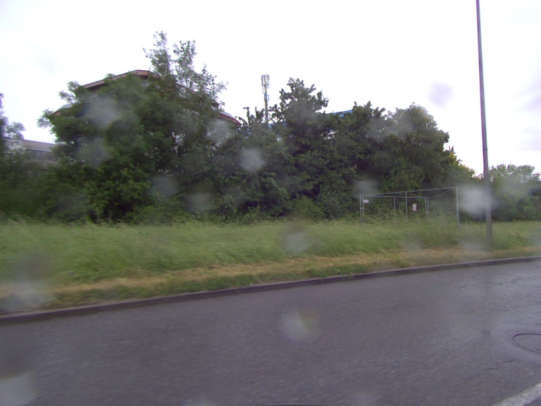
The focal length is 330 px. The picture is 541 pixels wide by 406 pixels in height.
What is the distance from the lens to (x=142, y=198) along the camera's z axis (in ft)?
59.7

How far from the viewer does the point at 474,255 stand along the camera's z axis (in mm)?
8458

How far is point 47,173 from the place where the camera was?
55.9 feet

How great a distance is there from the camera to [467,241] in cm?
941

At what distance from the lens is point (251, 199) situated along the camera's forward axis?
20560 mm

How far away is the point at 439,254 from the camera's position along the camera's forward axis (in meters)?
8.11

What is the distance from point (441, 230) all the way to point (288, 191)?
13.2 m

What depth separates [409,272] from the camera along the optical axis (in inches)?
280

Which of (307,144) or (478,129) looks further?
(307,144)

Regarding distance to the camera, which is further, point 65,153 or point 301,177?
point 301,177

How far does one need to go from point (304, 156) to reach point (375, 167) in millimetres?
8780

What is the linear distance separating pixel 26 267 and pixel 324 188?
19261 millimetres

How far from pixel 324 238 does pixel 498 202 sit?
36.1 metres

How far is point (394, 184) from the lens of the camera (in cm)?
2431

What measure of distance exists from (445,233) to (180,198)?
15.8 metres

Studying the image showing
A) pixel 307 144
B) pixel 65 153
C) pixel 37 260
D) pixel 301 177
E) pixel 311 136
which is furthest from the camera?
pixel 307 144

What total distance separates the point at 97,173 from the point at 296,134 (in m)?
13.8

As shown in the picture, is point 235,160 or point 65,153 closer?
point 65,153

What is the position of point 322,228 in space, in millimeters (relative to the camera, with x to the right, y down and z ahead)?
(1449, 673, 9161)

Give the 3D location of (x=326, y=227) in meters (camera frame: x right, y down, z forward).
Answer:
(1.64, 0.68, 9.49)

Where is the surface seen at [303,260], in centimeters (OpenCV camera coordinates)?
(71, 115, 697)

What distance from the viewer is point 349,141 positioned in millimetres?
24508

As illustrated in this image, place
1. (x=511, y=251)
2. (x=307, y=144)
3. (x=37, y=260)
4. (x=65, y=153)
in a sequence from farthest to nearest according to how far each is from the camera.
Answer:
1. (x=307, y=144)
2. (x=65, y=153)
3. (x=511, y=251)
4. (x=37, y=260)
